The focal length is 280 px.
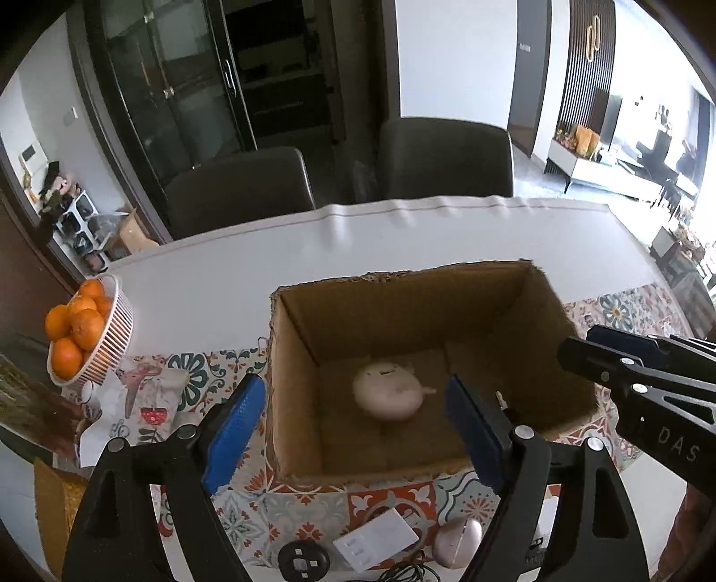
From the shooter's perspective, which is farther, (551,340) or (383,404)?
(383,404)

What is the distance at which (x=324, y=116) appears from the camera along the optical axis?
254.4cm

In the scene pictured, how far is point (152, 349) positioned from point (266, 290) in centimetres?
22.9

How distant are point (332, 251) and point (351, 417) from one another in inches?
10.71

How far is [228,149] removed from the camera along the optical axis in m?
1.173

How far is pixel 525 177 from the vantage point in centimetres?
197.9

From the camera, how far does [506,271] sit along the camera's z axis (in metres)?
0.214

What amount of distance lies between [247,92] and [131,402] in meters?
3.202

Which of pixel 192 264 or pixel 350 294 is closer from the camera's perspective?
pixel 350 294

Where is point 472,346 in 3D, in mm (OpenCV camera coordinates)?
(145, 52, 315)

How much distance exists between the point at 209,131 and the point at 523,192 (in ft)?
7.468

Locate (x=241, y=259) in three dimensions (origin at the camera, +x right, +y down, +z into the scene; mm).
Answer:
(-206, -82, 466)

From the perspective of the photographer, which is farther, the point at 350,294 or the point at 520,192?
the point at 520,192

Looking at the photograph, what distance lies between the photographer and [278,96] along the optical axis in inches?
89.49

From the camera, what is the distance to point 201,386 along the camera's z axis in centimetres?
32.7

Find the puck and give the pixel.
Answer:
[304,561]

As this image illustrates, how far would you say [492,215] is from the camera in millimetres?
482

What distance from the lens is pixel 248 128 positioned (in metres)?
1.088
